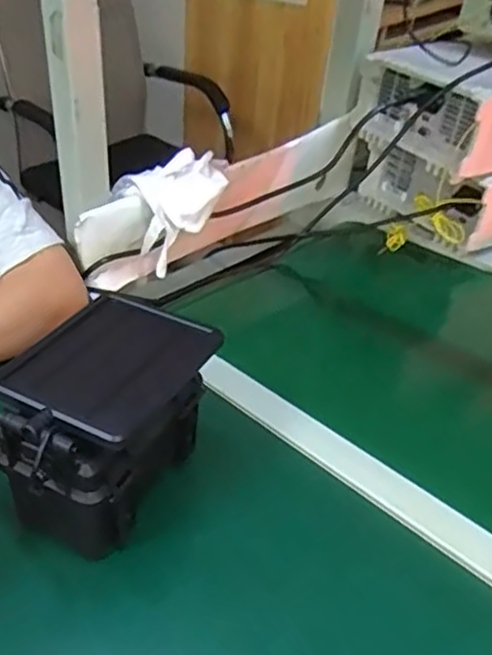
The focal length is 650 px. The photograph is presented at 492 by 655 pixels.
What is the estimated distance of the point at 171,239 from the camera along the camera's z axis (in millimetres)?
798

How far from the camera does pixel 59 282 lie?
70.2 centimetres

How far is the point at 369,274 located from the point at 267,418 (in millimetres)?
505

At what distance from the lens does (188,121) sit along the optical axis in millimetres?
2352

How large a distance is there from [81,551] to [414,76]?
2.399ft

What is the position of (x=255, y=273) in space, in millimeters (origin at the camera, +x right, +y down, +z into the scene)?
(5, -62, 915)

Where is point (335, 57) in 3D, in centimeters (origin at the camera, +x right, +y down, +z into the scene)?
(10.5, -34.1, 98.8)

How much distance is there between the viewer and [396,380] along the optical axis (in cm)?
100.0

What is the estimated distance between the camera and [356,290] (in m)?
1.066

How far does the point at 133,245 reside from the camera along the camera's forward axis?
2.598 ft

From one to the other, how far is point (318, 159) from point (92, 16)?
0.388m

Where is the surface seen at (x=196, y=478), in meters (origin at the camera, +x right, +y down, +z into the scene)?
(-0.045, 0.138, 0.568)

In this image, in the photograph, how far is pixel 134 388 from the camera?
0.466 metres

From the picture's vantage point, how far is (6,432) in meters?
0.430

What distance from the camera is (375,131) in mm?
1003

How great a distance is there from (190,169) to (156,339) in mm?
340

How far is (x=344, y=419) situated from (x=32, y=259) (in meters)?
0.540
